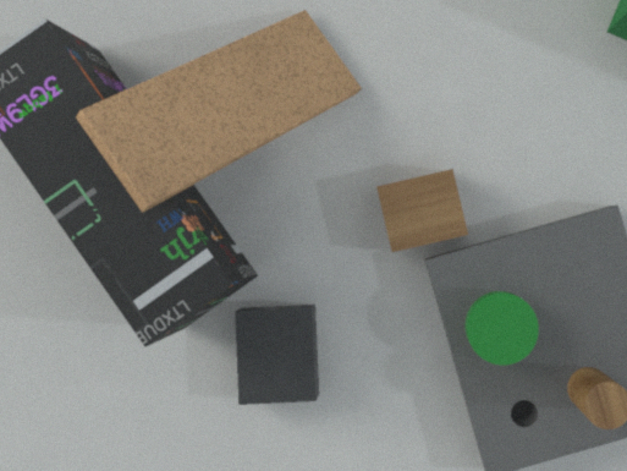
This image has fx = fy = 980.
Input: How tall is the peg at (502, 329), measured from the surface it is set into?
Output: 0.013 m
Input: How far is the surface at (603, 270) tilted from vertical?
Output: 90°
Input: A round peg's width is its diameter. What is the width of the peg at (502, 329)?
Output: 0.029 m
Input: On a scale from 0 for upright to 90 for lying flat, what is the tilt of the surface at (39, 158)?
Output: 90°
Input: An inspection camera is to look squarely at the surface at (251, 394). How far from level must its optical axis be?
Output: 90°
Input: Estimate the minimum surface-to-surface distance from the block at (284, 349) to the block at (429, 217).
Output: 0.041 m
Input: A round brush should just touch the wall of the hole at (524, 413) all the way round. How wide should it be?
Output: 0.011 m
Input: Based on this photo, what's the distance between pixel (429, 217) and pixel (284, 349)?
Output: 0.083 m
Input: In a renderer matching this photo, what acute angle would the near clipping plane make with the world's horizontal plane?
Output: 5°
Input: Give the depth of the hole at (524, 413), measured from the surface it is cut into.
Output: 0.015 m
